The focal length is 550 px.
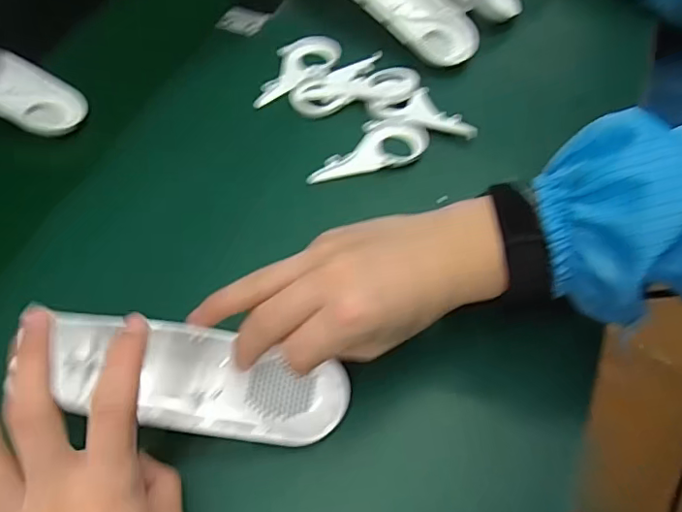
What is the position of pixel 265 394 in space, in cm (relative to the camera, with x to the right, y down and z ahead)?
(-4.4, 8.0, 31.8)

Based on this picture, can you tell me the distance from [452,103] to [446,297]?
0.249 m

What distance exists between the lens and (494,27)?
0.510 metres

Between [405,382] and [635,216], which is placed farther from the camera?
[405,382]

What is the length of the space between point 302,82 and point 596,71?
25.8cm

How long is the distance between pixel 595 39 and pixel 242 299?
0.424 metres

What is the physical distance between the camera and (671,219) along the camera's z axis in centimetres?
23.3

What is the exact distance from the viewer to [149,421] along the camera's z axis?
0.285 metres

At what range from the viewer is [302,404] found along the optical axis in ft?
1.044

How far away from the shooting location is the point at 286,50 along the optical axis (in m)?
0.491

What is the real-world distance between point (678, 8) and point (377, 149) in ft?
1.087

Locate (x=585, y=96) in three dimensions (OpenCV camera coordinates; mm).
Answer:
(207, -135, 462)

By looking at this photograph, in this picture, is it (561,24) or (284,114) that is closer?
(284,114)

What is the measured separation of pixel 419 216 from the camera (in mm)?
297

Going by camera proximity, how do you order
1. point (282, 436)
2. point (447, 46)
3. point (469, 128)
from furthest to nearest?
point (447, 46), point (469, 128), point (282, 436)

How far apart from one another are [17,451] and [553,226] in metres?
0.256

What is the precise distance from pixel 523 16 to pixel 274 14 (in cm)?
23.9

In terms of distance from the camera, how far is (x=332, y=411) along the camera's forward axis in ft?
1.018

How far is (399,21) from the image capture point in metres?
0.477

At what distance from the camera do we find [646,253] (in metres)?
0.240

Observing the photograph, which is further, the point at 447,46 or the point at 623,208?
the point at 447,46

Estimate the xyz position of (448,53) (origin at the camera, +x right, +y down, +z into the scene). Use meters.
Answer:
(0.093, -0.176, 0.475)

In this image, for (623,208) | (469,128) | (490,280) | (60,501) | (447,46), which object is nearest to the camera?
(60,501)
